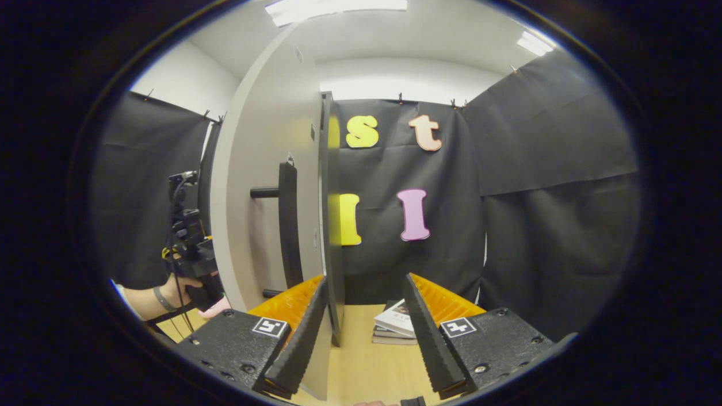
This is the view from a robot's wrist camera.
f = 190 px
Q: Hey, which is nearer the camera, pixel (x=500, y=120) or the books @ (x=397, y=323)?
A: The books @ (x=397, y=323).
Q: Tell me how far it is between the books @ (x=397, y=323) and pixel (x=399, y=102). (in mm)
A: 1243 mm.
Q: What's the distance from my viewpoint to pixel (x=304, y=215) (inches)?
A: 11.6 in.
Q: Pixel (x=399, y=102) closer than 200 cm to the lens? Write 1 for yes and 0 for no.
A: 1
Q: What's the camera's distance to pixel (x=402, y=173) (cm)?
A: 90.8 cm.
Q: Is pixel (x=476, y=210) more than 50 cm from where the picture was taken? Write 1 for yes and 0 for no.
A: 1
